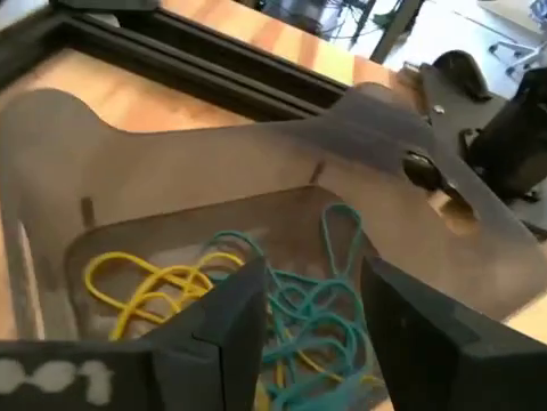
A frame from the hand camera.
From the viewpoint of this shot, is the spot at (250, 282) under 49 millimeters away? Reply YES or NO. NO
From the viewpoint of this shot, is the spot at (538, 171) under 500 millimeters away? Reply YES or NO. YES
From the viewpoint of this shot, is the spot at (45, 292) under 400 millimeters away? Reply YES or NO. YES
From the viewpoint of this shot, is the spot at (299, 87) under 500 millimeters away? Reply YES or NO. YES
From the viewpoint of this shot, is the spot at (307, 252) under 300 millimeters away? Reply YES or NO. YES
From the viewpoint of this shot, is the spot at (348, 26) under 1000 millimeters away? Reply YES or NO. NO
